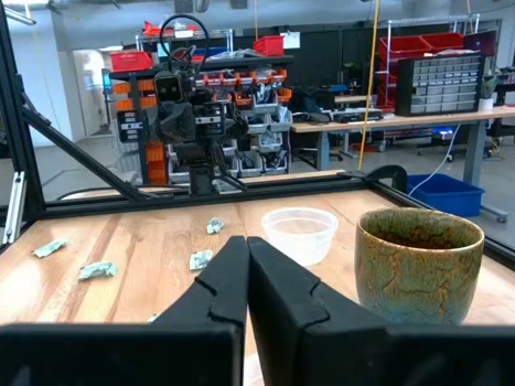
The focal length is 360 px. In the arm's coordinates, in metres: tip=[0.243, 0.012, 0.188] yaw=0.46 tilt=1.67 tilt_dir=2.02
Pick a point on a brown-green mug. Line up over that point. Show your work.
Brown-green mug: at (414, 293)
Where the gripper would land: below the picture
Gap right in the picture ≈ 0.146 m
Gap up in the picture ≈ 0.157 m
Picture right, in the arm's axes = (cos(yaw), sin(yaw)) = (cos(0.46), sin(0.46)) = (0.896, 0.444)
Picture up, in the arm's axes = (-sin(yaw), cos(yaw)) = (-0.444, 0.896)
Move = gap right * picture right + gap up * picture up = 0.146 * (0.896, 0.444) + 0.157 * (-0.444, 0.896) = (0.061, 0.205) m
New position = tip + move = (0.243, 0.012) + (0.061, 0.205) = (0.304, 0.217) m
Distance to move = sqrt(0.061^2 + 0.205^2) = 0.214 m
Lined up before the move (within 0.02 m)? 0.214 >= 0.02, so no
